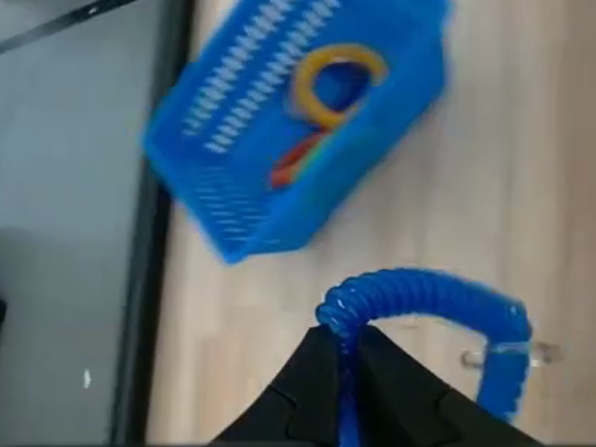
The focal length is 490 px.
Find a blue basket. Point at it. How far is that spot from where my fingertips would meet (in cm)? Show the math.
Where the fingertips would meet: pixel (346, 353), depth ≈ 11.0 cm
Blue basket: pixel (295, 114), depth ≈ 30.2 cm
Ahead = object depth - fingertip depth = 30.2 - 11.0 = 19.2 cm
Right of the fingertips ≈ -1.3 cm
Down from the fingertips ≈ -11.3 cm
Total distance = √(ahead² + right² + down²) = √(19.2² + (-1.3)² + (-11.3)²) = 22.3 cm
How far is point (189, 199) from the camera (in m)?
0.263
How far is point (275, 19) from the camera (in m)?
0.279
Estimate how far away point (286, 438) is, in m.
0.061
